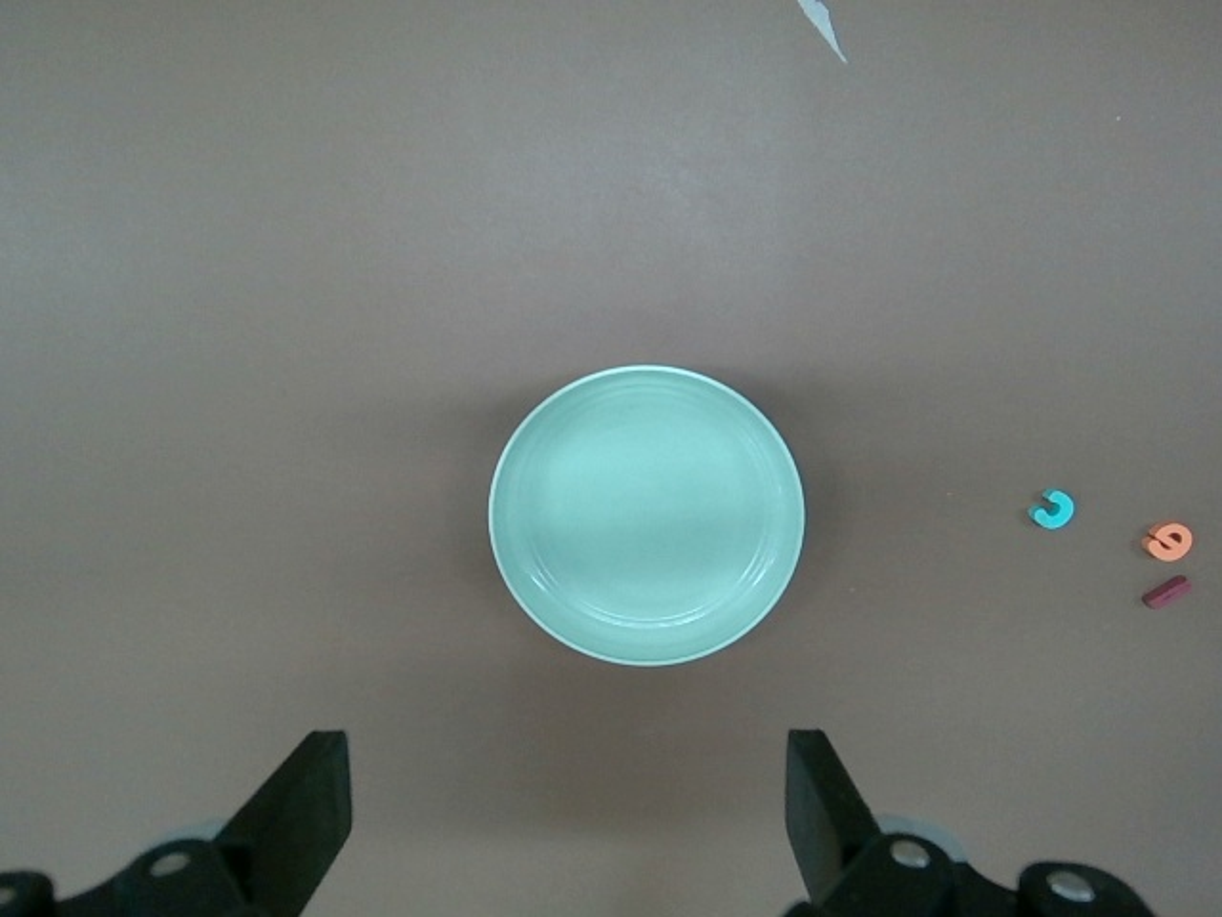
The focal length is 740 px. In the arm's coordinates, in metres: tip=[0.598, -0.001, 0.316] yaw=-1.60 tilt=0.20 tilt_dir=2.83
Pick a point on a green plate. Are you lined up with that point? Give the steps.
Green plate: at (646, 516)
Going straight down, the gripper lands at: (627, 428)
Gap right in the image ≈ 0.011 m
Gap up in the image ≈ -0.059 m
Image right, in the arm's axes = (cos(yaw), sin(yaw)) = (cos(-1.60), sin(-1.60)) = (-0.029, -1.000)
Image up, in the arm's axes = (-sin(yaw), cos(yaw)) = (1.000, -0.029)
Move = gap right * image right + gap up * image up = 0.011 * (-0.029, -1.000) + (-0.059) * (1.000, -0.029) = (-0.059, -0.009) m
New position = tip + move = (0.598, -0.001) + (-0.059, -0.009) = (0.539, -0.010) m
Distance to move = sqrt((-0.059)^2 + (-0.009)^2) = 0.060 m
Lined up (within 0.02 m)? 0.060 >= 0.02, so no
